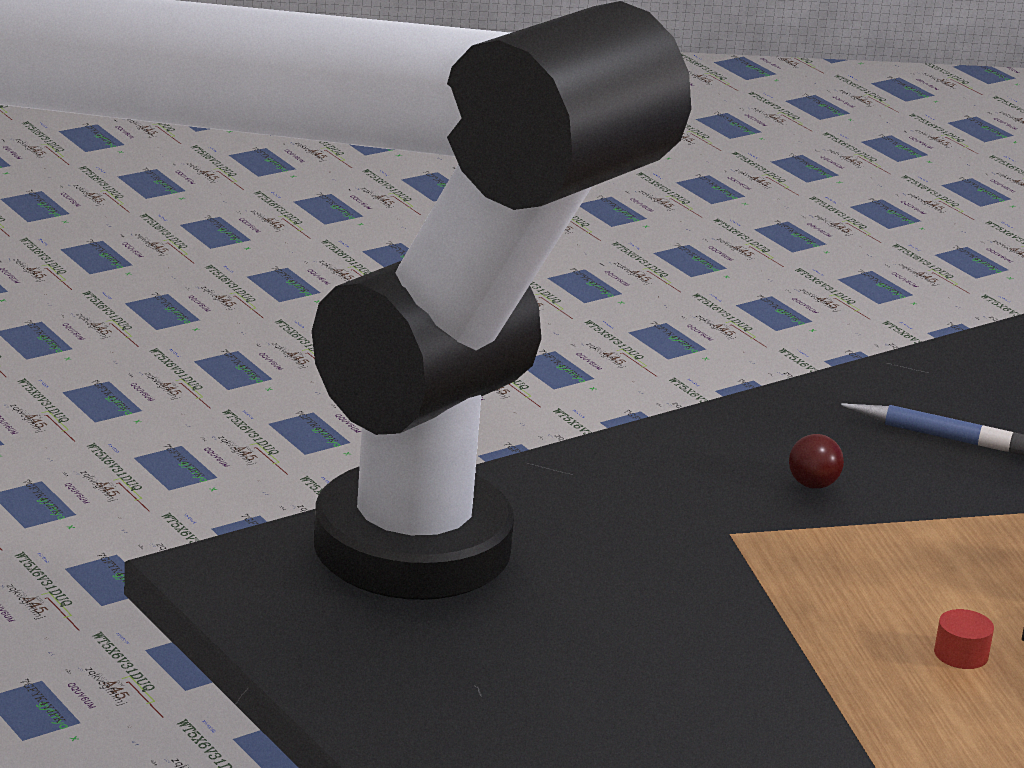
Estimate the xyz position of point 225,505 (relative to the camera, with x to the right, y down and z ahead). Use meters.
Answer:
(-0.328, 0.139, 3.190)

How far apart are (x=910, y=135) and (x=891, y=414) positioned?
232.4cm

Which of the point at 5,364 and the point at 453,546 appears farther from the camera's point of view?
the point at 5,364

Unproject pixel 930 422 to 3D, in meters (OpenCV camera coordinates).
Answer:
(0.314, 0.029, 2.087)

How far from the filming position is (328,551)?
184.7cm

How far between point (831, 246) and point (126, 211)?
0.996 metres

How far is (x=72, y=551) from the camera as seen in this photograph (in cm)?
307.6

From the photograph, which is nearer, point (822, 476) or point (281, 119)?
point (281, 119)

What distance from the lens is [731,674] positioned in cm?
178.4

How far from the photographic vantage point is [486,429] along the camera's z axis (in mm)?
3399

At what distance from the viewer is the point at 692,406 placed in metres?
2.107

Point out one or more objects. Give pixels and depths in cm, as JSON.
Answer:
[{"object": "cap", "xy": [963, 639], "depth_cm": 180.0}, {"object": "ball", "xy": [816, 461], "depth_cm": 198.4}]

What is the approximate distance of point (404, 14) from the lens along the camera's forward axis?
4538mm

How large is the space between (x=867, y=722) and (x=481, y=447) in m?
1.637

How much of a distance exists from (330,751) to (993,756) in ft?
1.347

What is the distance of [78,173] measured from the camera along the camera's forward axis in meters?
3.983

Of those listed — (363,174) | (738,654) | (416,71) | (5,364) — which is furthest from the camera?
(363,174)

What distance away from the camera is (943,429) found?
208.4 centimetres
